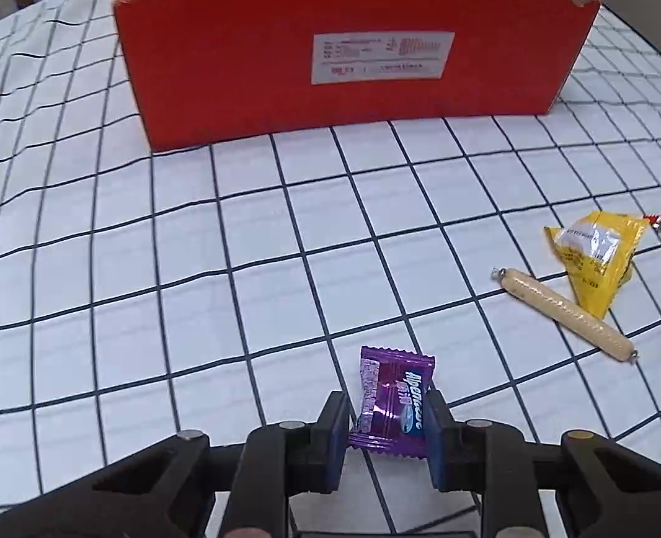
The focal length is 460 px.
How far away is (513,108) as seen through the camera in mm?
292

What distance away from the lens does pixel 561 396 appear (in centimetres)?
19.4

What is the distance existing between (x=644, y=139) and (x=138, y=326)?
0.381 meters

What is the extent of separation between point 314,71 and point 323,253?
0.331 ft

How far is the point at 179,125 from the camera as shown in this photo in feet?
0.830

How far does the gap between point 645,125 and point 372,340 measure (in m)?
0.308

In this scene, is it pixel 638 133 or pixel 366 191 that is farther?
pixel 638 133

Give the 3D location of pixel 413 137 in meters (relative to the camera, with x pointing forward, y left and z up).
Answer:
(0.279, -0.050, 0.083)

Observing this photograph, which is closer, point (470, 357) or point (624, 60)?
point (470, 357)

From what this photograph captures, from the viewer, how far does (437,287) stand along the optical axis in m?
0.223

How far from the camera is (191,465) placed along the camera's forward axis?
0.082 m

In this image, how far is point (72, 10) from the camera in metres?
0.362

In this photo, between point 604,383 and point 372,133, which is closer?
point 604,383

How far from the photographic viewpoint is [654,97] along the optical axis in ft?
1.120

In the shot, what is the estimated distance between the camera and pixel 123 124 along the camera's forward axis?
0.281 metres

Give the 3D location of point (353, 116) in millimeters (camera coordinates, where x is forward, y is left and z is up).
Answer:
(276, -13, 94)

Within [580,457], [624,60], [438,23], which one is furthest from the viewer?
[624,60]

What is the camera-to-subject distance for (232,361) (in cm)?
20.0

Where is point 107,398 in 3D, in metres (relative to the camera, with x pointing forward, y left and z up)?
(0.188, 0.103, -0.057)

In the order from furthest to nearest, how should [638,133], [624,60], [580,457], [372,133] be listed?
1. [624,60]
2. [638,133]
3. [372,133]
4. [580,457]

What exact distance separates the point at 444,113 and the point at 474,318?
14.6 centimetres

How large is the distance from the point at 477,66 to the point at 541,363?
0.582 ft

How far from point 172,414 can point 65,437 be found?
5.6 centimetres
